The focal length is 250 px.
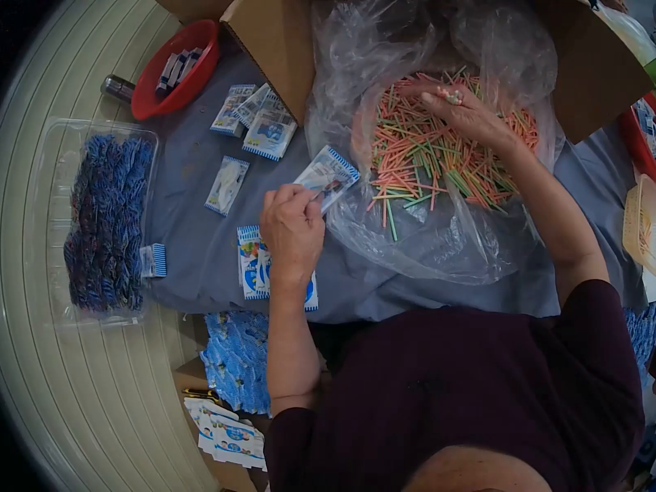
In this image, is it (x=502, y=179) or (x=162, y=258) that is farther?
(x=162, y=258)

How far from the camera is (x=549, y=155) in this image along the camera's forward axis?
0.261m

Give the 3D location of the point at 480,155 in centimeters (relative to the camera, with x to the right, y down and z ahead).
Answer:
(22.8, -14.1, 31.8)

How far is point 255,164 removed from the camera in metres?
0.419

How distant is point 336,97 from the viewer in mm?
323

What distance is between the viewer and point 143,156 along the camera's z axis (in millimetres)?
457

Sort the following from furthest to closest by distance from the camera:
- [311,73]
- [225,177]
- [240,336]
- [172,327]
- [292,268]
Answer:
[172,327] → [240,336] → [225,177] → [311,73] → [292,268]

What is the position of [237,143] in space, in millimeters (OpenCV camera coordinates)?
(-178, -192, 435)

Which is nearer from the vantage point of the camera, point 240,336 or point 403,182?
point 403,182

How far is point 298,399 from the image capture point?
29.9cm

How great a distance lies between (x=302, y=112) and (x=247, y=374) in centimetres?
64.7

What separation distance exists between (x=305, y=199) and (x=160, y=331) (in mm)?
778

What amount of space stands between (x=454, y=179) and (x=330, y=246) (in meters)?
0.211

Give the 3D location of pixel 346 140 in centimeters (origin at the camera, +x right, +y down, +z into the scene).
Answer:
(2.5, -16.3, 36.5)

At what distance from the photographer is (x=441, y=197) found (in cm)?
34.4

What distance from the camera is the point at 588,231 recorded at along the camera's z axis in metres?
0.186

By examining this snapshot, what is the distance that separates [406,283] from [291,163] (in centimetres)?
26.6

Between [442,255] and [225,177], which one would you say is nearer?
[442,255]

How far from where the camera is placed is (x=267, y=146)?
15.09 inches

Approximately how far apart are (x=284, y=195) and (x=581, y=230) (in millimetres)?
390

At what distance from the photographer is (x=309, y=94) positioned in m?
0.348

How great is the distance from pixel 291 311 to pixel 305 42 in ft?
1.259

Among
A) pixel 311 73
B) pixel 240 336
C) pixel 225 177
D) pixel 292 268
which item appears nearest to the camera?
pixel 292 268
